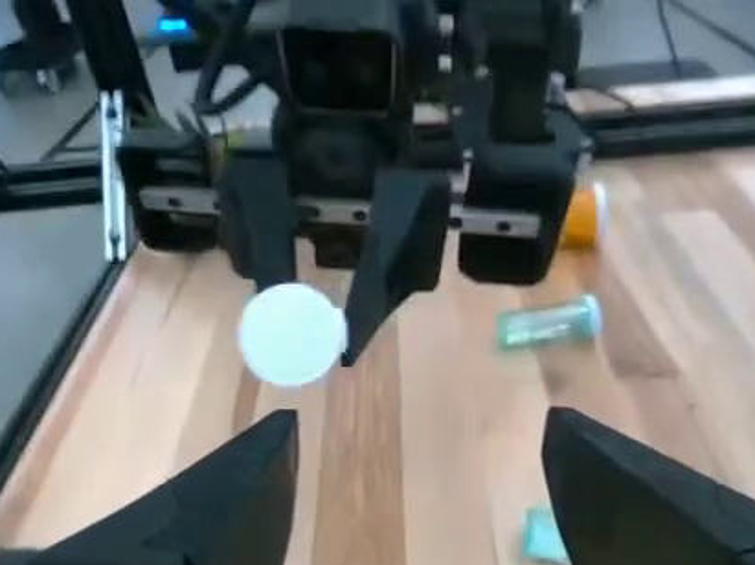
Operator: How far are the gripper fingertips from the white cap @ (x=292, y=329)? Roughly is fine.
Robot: Approx. 5 cm.
